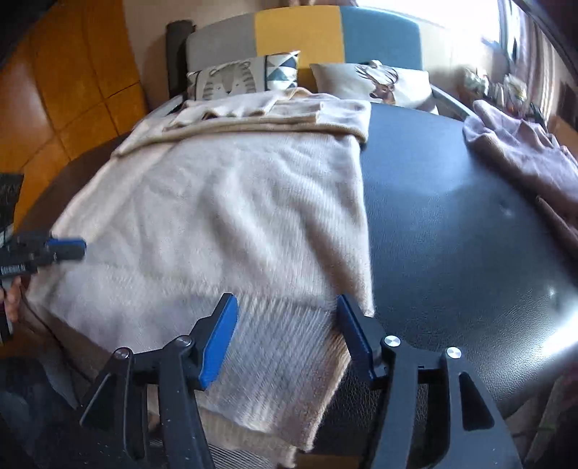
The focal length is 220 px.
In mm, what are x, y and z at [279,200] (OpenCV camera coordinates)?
(-5, -33, 180)

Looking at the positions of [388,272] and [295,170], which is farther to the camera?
[295,170]

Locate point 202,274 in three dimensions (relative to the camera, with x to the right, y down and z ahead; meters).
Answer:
(-0.055, 0.022, 0.139)

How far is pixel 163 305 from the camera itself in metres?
0.13

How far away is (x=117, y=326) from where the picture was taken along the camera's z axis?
4.55 inches

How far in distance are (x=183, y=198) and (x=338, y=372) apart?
192 millimetres

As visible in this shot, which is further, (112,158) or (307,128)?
(112,158)

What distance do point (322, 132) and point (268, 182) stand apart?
0.13 meters

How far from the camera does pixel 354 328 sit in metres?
0.09

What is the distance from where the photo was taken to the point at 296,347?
0.343ft

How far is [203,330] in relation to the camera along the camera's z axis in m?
0.08

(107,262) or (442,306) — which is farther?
(107,262)

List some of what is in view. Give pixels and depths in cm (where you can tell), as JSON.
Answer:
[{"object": "mauve garment", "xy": [523, 151]}, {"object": "black leather-textured worktop", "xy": [451, 235], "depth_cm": 15.9}, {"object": "sleeves", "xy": [275, 108], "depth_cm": 30.4}, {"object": "cream knitted sweater", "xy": [223, 216], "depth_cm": 17.3}]

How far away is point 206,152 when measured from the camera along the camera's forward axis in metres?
0.26

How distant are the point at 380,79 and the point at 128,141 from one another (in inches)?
32.98

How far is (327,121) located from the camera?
0.866 feet

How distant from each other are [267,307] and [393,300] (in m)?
0.08

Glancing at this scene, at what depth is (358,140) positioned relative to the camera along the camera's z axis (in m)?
0.26
